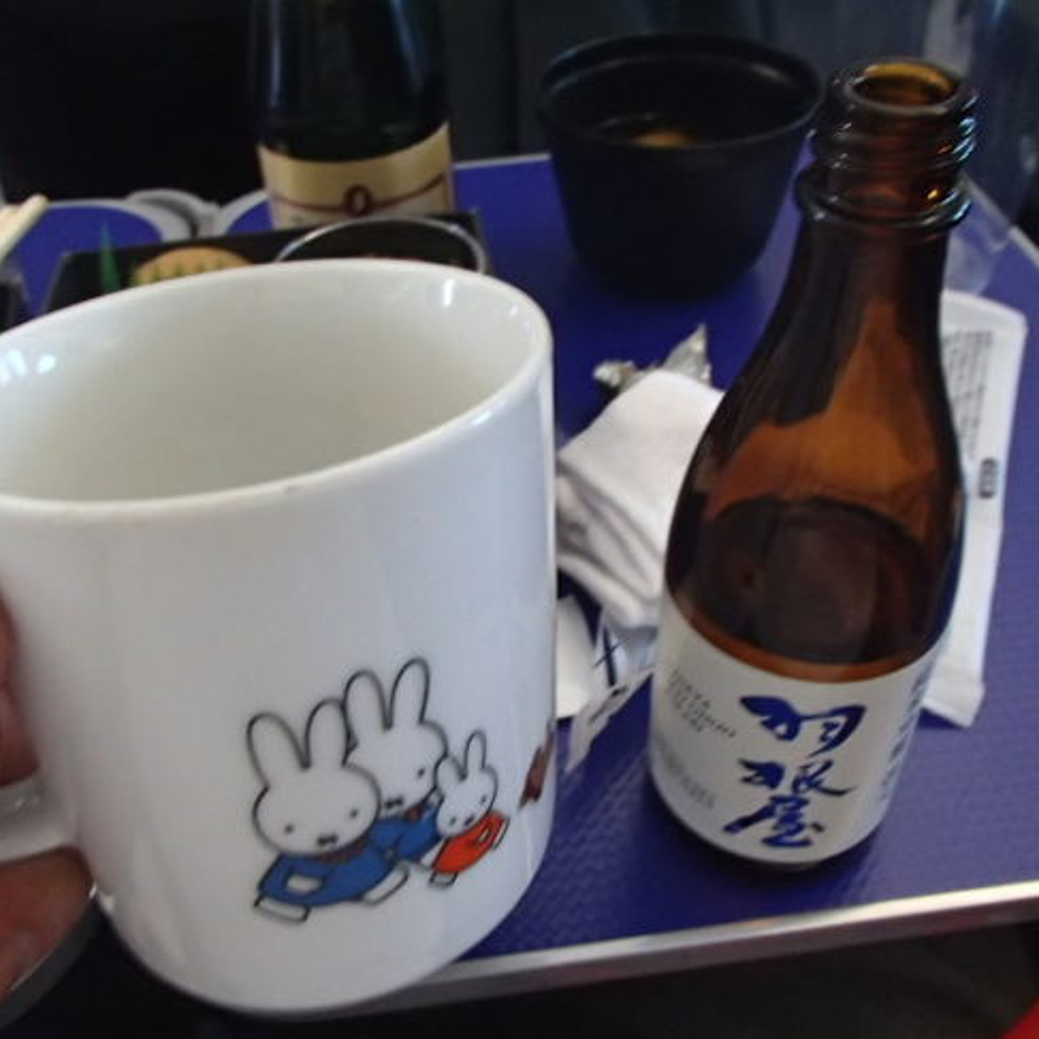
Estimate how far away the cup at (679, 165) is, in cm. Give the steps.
Opposite edges: (539, 101), (819, 101)
Physical span: about 10.1 cm
Span in the image = 819 - 539 = 280 px
Focal length: about 1120 px
Distance from the camera = focal length * physical span / span in the image = 1120 * 10.1 / 280 = 40.4 cm
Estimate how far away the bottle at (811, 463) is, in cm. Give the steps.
Opposite edges: (870, 63), (781, 863)
Physical span: about 14.4 cm
Span in the image = sqrt((870 - 781)^2 + (863 - 63)^2) = 805 px
Distance from the camera = focal length * physical span / span in the image = 1120 * 14.4 / 805 = 20.0 cm
